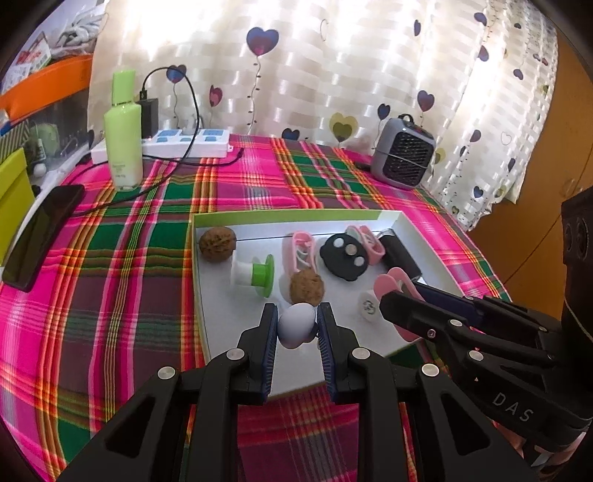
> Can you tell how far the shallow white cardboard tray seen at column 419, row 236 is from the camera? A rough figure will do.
24 centimeters
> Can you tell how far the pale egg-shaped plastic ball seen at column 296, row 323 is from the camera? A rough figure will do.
11 centimeters
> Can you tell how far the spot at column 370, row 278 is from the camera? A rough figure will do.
22 centimeters
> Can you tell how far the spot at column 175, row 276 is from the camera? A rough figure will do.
17 centimeters
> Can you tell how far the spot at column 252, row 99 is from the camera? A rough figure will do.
39 centimeters
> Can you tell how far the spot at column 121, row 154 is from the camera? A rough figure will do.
19 centimeters
